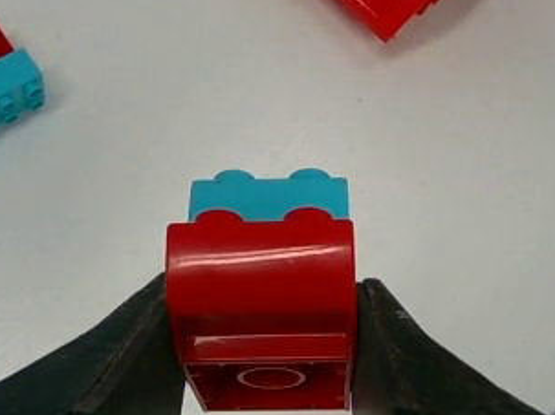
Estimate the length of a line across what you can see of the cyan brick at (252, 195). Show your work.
Real span ≈ 3.0 cm
Edge pixels: (190, 197), (348, 193)
Span in pixels = √((348 - 190)² + (197 - 193)²) = 158 px
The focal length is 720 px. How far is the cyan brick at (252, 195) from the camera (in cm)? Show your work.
Distance from the camera = focal length · real span / span in pixels = 720 · 3.0 / 158 = 13.7 cm
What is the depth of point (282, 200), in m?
0.14
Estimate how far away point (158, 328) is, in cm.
11.7
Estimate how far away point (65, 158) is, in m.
0.40
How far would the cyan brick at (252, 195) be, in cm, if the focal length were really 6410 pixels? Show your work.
Distance from the camera = focal length · real span / span in pixels = 6410 · 3.0 / 158 = 121.7 cm
